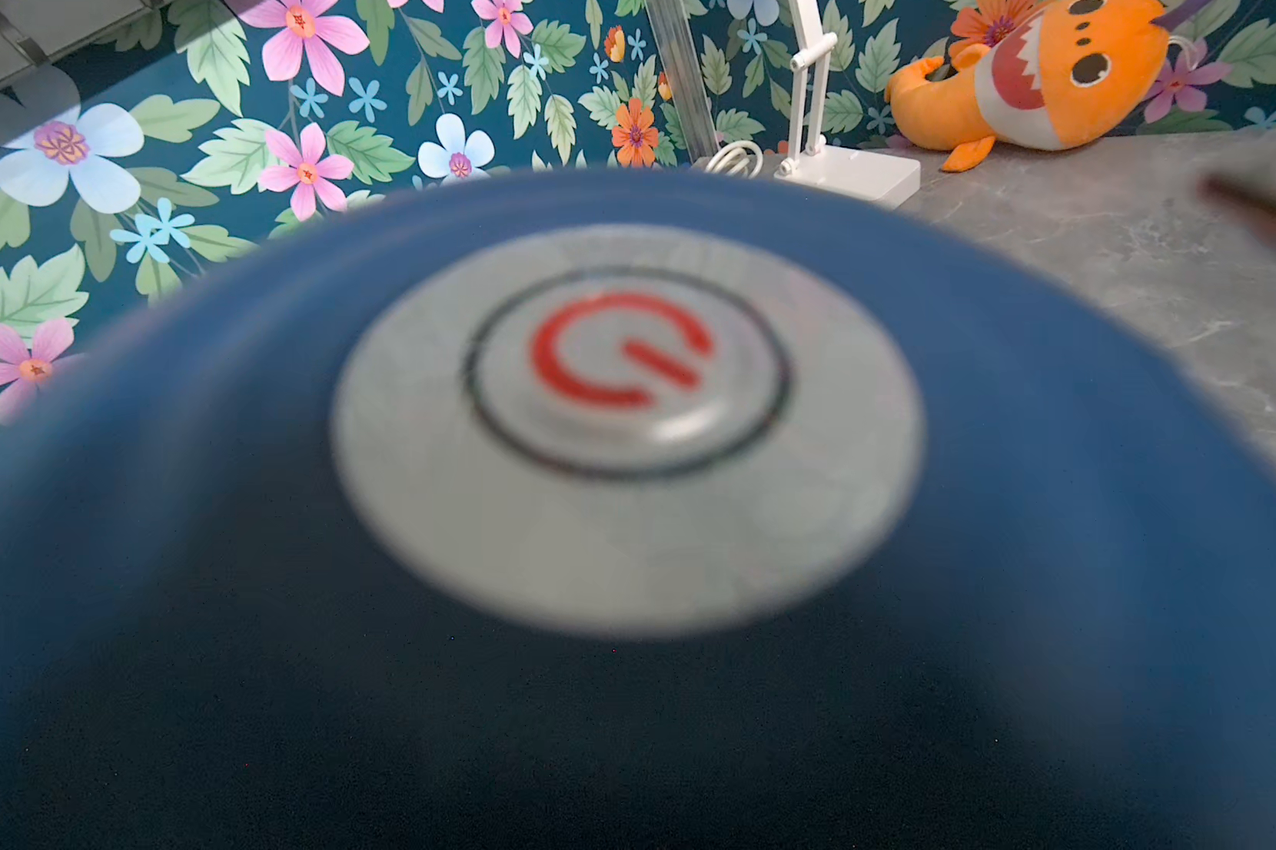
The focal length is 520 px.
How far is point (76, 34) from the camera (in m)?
0.32
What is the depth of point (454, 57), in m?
0.50
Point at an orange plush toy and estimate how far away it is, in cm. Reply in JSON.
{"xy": [1047, 89], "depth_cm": 42.3}
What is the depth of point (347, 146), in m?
0.46
